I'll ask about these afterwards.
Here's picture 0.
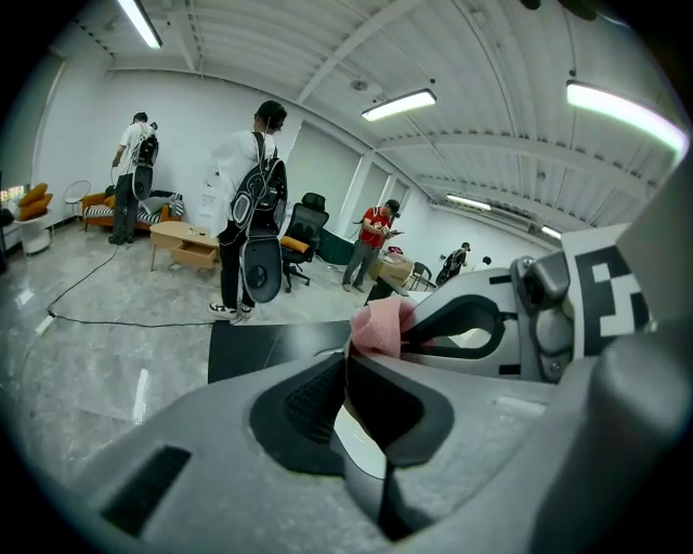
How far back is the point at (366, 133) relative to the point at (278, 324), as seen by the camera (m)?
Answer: 1.48
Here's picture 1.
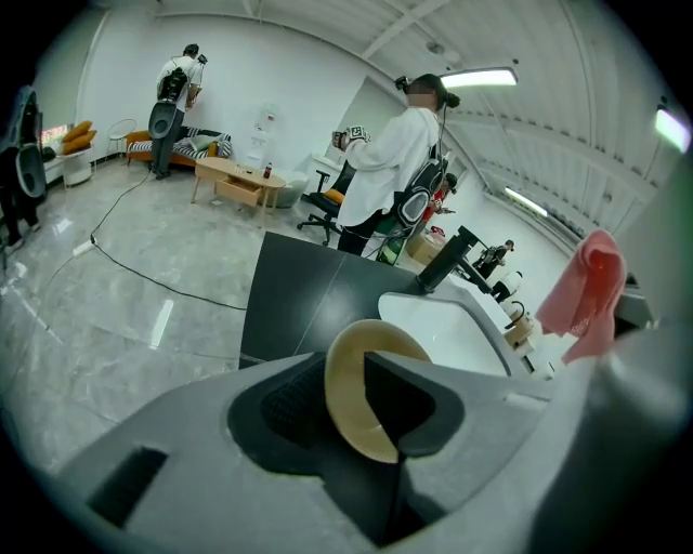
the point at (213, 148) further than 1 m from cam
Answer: Yes.
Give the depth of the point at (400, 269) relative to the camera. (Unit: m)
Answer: 0.41
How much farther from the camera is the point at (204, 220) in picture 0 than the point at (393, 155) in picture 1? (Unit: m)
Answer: 1.39
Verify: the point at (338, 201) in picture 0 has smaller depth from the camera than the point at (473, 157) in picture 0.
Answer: No.
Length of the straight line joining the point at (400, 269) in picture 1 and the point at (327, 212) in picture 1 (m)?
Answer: 1.48
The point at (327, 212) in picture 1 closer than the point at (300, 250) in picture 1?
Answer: No.
